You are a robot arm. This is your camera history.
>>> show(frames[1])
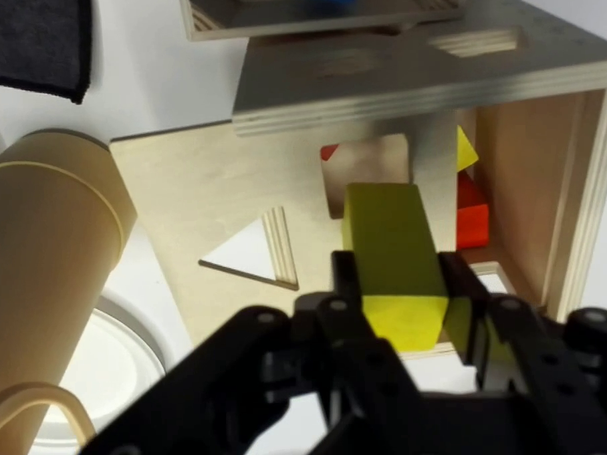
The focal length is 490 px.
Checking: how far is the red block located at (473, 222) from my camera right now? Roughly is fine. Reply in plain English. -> The depth is 11in.
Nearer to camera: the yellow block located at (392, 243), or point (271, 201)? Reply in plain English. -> Closer: the yellow block located at (392, 243)
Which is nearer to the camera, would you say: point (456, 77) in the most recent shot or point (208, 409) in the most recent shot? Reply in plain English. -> Point (208, 409) in the most recent shot, I think.
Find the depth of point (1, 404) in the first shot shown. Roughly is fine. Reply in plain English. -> I'd estimate 7in.
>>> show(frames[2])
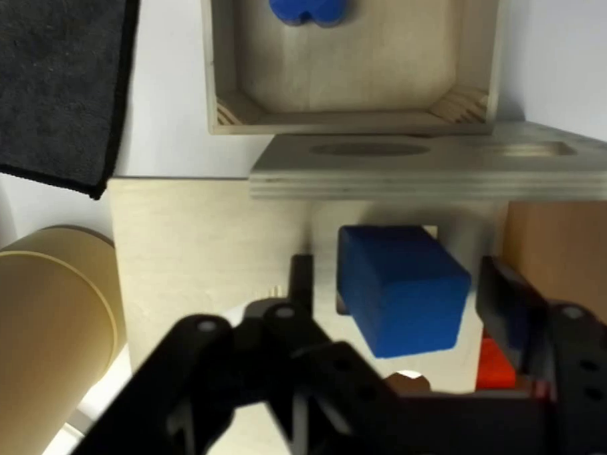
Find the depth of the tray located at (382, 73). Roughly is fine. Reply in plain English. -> The depth is 11in.
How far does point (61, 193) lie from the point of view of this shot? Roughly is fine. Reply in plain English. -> 12in from the camera.
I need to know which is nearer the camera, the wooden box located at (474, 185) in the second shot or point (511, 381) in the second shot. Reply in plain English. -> That would be the wooden box located at (474, 185) in the second shot.
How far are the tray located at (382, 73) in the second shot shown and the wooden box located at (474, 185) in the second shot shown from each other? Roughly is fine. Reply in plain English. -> I'd say 6in.
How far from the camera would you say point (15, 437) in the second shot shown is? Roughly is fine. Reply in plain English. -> Around 8in.
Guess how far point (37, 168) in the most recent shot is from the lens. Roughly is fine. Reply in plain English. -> 12in.
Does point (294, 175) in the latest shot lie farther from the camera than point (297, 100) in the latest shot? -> no
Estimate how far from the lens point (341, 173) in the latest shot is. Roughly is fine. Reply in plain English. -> 6in, roughly.
